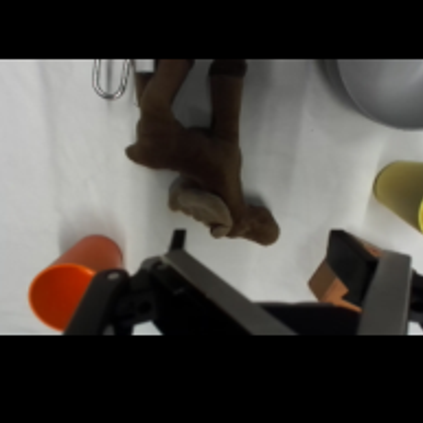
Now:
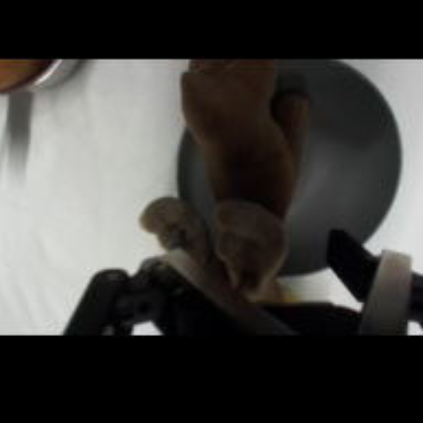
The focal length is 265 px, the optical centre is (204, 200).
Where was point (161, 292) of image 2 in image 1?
on the gripper
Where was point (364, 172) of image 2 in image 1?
out of view
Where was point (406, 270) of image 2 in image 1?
on the gripper
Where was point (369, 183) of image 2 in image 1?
out of view
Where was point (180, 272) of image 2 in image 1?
on the gripper
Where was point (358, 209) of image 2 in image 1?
out of view
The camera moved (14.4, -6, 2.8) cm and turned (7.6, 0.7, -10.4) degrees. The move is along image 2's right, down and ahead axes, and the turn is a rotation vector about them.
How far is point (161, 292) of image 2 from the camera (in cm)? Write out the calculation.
In image 1: it moves with the camera, so can't triangulate
Depth by eye ≈ 10.1 cm
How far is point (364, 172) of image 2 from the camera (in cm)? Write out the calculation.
In image 1: out of view, so can't triangulate
Depth by eye ≈ 23.0 cm
